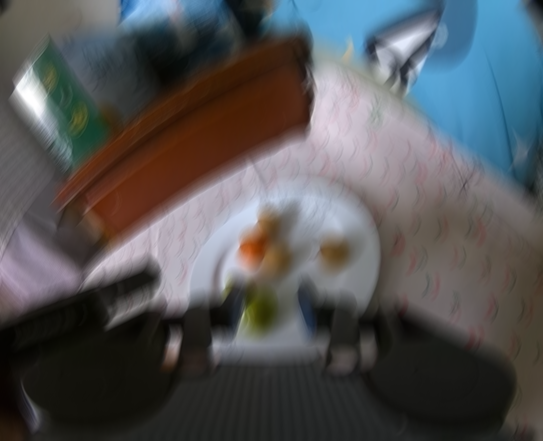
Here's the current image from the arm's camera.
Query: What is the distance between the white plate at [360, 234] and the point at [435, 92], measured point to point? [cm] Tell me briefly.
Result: They're about 14.2 centimetres apart.
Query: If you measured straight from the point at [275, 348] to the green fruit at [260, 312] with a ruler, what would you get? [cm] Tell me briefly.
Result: I'd say 3.3 centimetres.
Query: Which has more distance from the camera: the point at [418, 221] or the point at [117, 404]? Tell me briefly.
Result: That's the point at [418, 221].
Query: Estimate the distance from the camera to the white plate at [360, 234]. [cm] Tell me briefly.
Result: Somewhere near 22.4 centimetres.
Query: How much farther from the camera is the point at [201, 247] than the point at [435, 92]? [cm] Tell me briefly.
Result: Around 17.0 centimetres, I think.
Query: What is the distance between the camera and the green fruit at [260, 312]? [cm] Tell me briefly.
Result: The green fruit at [260, 312] sits about 20.2 centimetres away.
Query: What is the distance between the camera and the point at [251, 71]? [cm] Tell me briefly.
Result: About 30.3 centimetres from the camera.
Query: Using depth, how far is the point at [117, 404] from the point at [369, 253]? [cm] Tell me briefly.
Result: My estimate is 20.9 centimetres.
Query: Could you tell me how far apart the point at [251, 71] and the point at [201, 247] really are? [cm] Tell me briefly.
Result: roughly 24.9 centimetres
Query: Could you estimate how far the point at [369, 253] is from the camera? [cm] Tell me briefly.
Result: The depth is 20.7 centimetres.
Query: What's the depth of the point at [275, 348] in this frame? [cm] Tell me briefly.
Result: About 19.1 centimetres.
